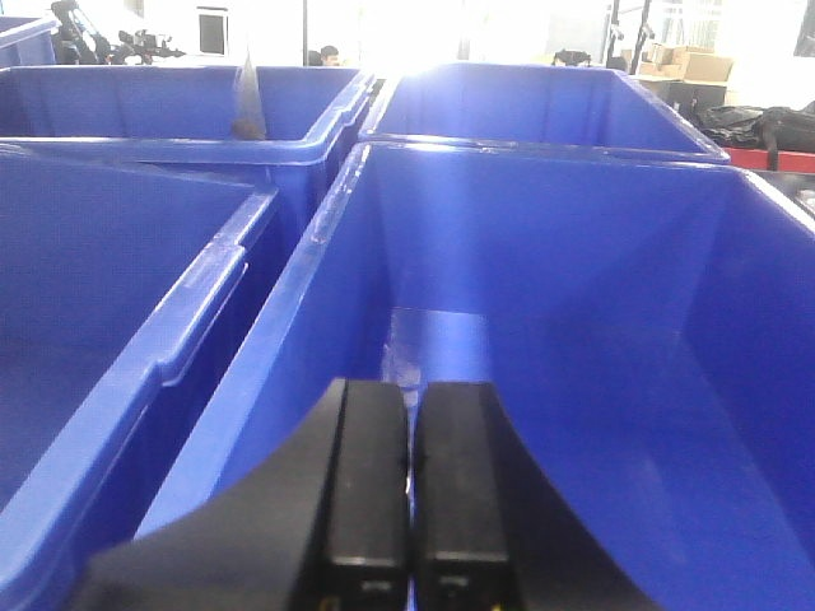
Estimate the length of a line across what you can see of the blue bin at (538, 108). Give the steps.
Actual size ≈ 34.3 cm
Edge pixels: (377, 98), (680, 117)
Size in pixels = √((680 - 377)² + (117 - 98)²) = 304 px
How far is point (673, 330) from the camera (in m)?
0.622
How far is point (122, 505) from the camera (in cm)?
25.4
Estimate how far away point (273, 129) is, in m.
0.797
